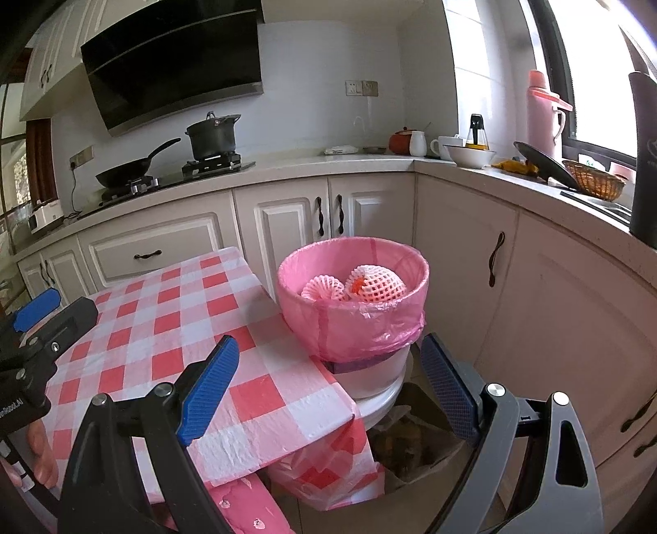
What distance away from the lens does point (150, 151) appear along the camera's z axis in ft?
3.314

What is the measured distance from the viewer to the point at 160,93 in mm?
774

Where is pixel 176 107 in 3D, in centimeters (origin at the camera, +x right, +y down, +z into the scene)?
(-75.7, -80.7, 87.2)

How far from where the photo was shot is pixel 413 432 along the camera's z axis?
0.556 m

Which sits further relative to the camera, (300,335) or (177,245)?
(177,245)

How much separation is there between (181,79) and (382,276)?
124.4cm

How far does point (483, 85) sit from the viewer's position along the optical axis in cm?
67.9

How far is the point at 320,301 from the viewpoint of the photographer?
0.301 metres

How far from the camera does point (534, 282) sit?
0.365 meters

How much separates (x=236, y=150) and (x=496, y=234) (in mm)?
1204

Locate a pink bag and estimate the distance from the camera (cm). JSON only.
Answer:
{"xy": [357, 316], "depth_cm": 28.3}

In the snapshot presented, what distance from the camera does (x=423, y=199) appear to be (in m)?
0.755

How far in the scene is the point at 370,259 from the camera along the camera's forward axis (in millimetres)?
500

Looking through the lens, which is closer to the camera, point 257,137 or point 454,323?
point 454,323

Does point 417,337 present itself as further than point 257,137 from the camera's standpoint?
No

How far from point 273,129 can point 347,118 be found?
15.23 inches

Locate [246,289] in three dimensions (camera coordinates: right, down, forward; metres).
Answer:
(-0.167, 0.036, 0.484)

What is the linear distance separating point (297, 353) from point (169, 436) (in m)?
0.285
